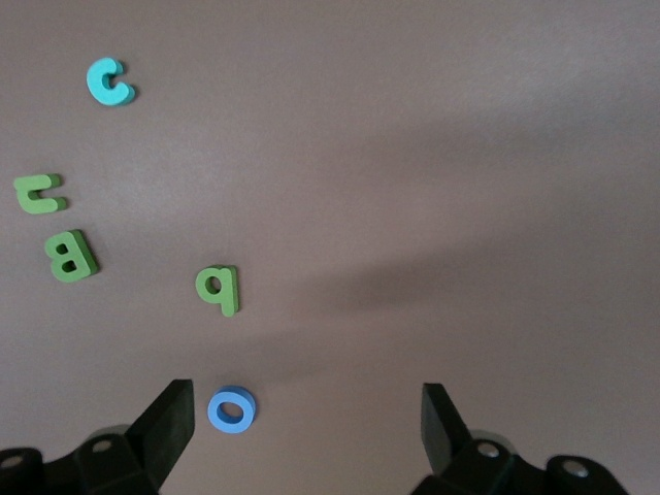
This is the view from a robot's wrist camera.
Prompt: If the image is read out row by row starting from the top, is the small green letter near [74, 263] reached before the teal C-shaped letter near [104, 69]?
Response: no

Prompt: To bring the teal C-shaped letter near [104, 69] and the gripper together by moving only the gripper, which way should it go in the camera view: left or right?
Response: left

